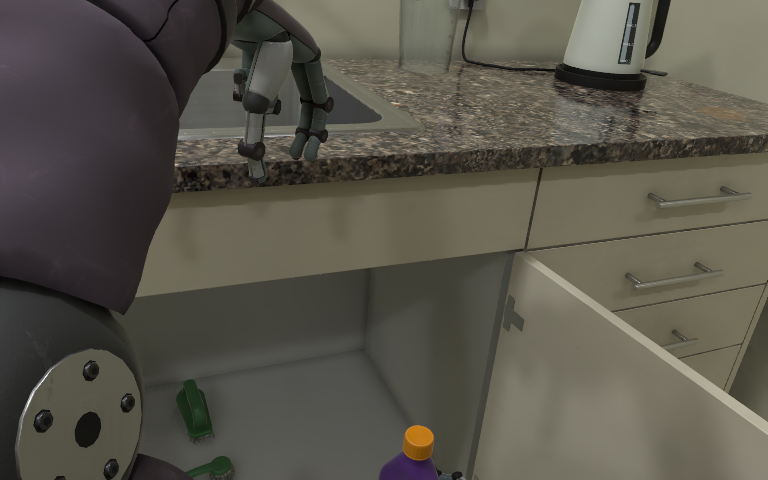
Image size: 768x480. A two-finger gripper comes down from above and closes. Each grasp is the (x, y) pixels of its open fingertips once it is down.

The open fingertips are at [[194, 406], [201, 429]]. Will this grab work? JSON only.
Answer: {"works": false, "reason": "finger_hits_object"}

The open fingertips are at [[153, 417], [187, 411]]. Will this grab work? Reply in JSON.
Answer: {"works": false, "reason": "finger_hits_object"}

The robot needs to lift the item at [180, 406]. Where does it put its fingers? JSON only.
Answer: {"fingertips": [[177, 412], [212, 403]]}

